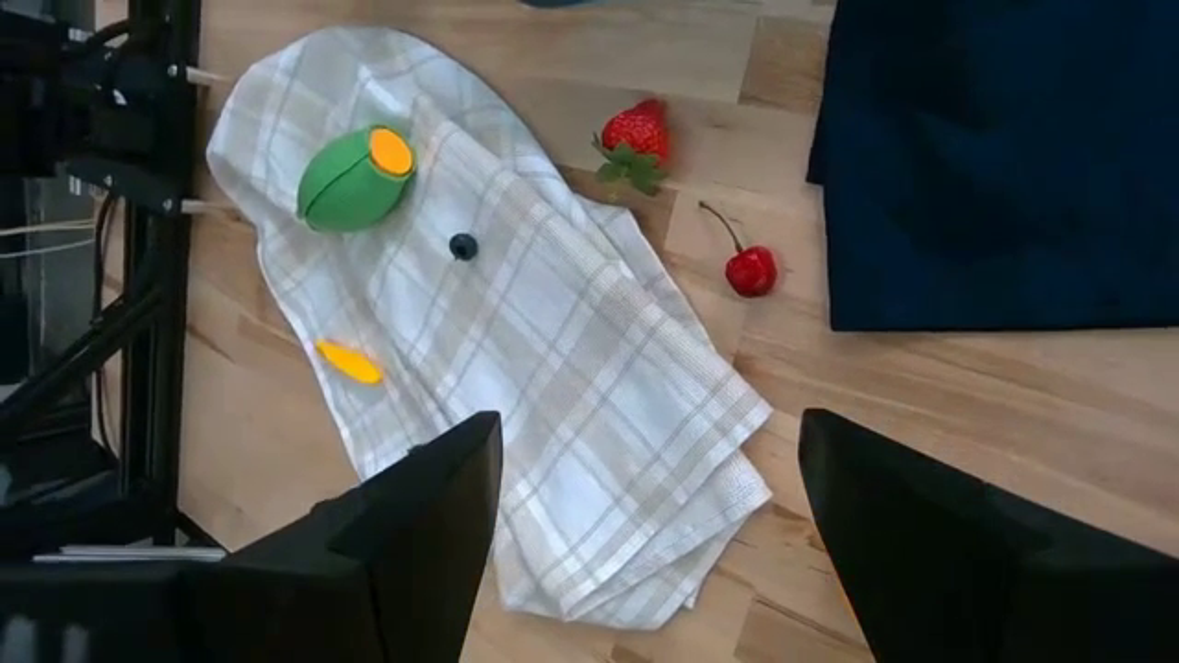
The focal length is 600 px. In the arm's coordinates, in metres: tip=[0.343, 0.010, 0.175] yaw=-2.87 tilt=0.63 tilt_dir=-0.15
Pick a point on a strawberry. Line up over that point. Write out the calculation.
Strawberry: at (632, 144)
Going straight down, the gripper lands at: (855, 335)
Offset right in the image ≈ -0.094 m
Offset up in the image ≈ 0.083 m
Image right, in the arm's axes = (cos(yaw), sin(yaw)) = (cos(-2.87), sin(-2.87)) = (-0.963, -0.268)
Image up, in the arm's axes = (-sin(yaw), cos(yaw)) = (0.268, -0.963)
Move = offset right × image right + offset up × image up = -0.094 × (-0.963, -0.268) + 0.083 × (0.268, -0.963) = (0.113, -0.055) m
Target = tip + move = (0.343, 0.010) + (0.113, -0.055) = (0.456, -0.045) m
Length of the move = √(0.113² + (-0.055)²) = 0.126 m
Already lined up (within 0.02 m)? 0.126 ≥ 0.02, so no
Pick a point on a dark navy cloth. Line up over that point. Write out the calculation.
Dark navy cloth: at (997, 150)
Going straight down, the gripper lands at: (855, 335)
Offset right in the image ≈ 0.046 m
Offset up in the image ≈ 0.073 m
Image right, in the arm's axes = (cos(yaw), sin(yaw)) = (cos(-2.87), sin(-2.87)) = (-0.963, -0.268)
Image up, in the arm's axes = (-sin(yaw), cos(yaw)) = (0.268, -0.963)
Move = offset right × image right + offset up × image up = 0.046 × (-0.963, -0.268) + 0.073 × (0.268, -0.963) = (-0.025, -0.083) m
Target = tip + move = (0.343, 0.010) + (-0.025, -0.083) = (0.318, -0.073) m
Length of the move = √((-0.025)² + (-0.083)²) = 0.087 m
Already lined up (within 0.02 m)? 0.087 ≥ 0.02, so no
